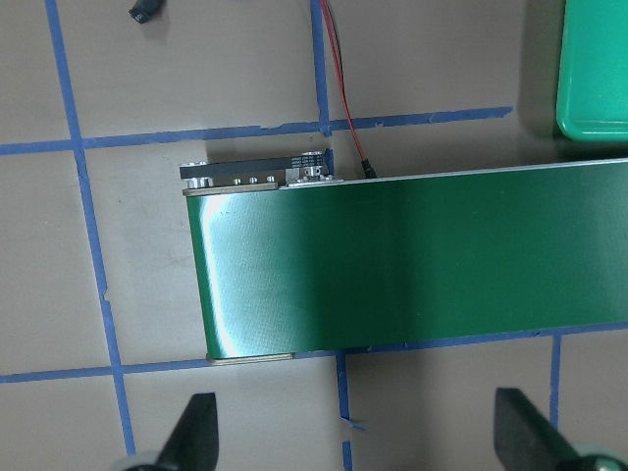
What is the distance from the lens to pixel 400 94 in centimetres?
43.8

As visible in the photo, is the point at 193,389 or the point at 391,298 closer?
the point at 391,298

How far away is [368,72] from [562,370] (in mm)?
387

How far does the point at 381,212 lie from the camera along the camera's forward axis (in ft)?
1.274

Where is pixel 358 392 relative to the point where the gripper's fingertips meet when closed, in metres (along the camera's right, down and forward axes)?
(0.034, 0.113, 0.342)

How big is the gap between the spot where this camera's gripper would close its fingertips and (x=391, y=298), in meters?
0.251

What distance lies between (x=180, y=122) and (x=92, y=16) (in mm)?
119

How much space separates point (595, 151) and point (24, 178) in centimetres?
56.4

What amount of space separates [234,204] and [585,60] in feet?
1.182

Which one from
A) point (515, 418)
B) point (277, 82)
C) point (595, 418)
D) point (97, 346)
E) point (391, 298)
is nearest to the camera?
point (515, 418)

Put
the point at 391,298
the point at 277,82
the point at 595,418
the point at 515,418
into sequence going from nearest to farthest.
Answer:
the point at 515,418 → the point at 391,298 → the point at 277,82 → the point at 595,418

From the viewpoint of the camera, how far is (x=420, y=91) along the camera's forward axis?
1.437 feet

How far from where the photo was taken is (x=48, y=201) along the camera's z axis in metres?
0.445

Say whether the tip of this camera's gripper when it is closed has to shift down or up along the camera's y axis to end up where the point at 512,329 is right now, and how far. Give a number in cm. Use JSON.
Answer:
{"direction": "down", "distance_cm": 2.7}

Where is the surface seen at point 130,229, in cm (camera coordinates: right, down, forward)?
(-18.6, -0.8, 45.5)

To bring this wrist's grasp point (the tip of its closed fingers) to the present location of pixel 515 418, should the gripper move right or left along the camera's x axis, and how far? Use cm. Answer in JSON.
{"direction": "right", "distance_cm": 4.4}

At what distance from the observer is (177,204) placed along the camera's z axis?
0.452 meters

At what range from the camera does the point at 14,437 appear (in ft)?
1.634

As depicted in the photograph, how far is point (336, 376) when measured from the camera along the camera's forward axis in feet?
1.633

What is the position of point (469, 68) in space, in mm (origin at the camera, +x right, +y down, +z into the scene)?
(146, -162, 435)

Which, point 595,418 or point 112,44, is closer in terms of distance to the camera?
point 112,44

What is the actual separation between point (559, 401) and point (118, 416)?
19.45 inches

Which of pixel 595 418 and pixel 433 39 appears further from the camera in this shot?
pixel 595 418

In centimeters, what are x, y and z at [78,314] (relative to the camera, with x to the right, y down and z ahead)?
(-24.6, 8.0, 47.1)

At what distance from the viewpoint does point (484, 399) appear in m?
0.511

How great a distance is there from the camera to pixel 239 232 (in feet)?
1.270

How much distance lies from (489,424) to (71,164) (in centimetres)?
52.4
